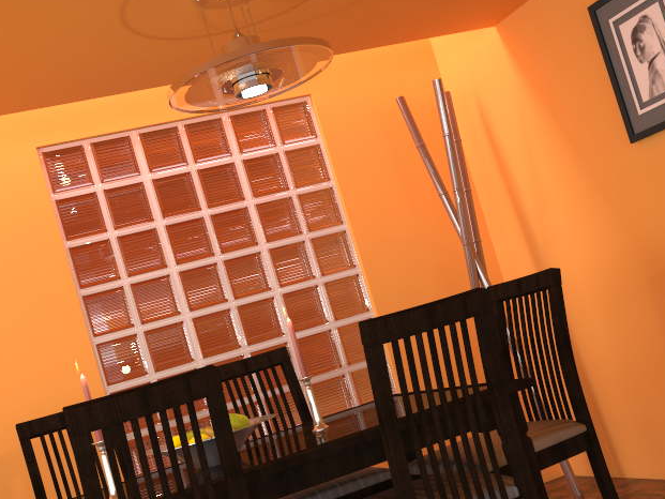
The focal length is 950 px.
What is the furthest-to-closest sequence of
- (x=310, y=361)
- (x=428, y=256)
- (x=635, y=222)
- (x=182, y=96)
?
(x=428, y=256), (x=310, y=361), (x=635, y=222), (x=182, y=96)

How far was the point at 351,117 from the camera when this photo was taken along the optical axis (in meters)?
3.79

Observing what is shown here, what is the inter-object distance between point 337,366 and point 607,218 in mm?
1087

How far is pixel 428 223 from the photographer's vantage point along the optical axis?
3.82 metres

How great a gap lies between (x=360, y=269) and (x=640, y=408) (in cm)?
112

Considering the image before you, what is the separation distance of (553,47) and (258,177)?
1.13 meters

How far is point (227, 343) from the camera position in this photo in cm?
342

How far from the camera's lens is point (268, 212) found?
3.59m

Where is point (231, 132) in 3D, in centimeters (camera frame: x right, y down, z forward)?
(-38, -44, 360)

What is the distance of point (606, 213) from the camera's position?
3297 mm

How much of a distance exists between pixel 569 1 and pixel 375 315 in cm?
130

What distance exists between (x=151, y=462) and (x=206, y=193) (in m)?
1.00

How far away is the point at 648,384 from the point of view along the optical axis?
330 centimetres

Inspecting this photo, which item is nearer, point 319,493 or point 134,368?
point 319,493

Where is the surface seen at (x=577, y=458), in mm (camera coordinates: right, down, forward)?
(946, 813, 3733)

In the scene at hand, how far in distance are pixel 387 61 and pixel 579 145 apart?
93cm

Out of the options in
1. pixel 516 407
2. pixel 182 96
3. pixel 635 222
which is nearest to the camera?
pixel 516 407

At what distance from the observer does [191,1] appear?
2455 mm

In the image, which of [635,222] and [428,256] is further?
[428,256]

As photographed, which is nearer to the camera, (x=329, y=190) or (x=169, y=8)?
(x=169, y=8)

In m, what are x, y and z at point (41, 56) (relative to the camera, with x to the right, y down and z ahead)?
(-0.77, -0.51, 2.49)

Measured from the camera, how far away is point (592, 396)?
141 inches

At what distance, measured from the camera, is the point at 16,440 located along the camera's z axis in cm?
306
